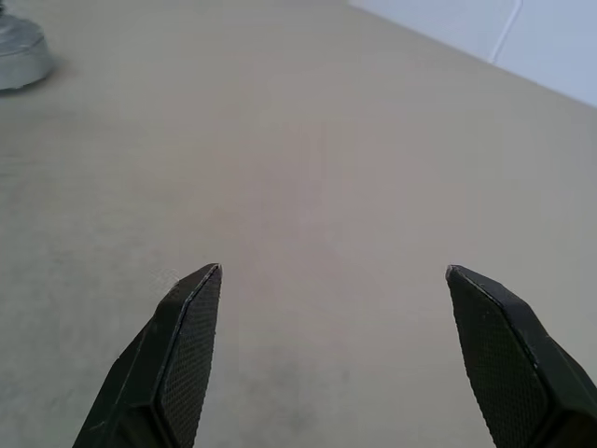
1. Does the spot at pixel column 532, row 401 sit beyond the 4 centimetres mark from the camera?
yes
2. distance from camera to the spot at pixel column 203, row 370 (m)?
about 0.085 metres
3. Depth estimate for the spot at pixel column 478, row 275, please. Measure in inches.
about 3.7 inches
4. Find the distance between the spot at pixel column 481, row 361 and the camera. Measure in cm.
about 8.3 centimetres
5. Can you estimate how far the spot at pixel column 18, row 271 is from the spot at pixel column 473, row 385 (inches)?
about 7.6 inches
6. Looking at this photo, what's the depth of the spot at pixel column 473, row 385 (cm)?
about 8.7 centimetres
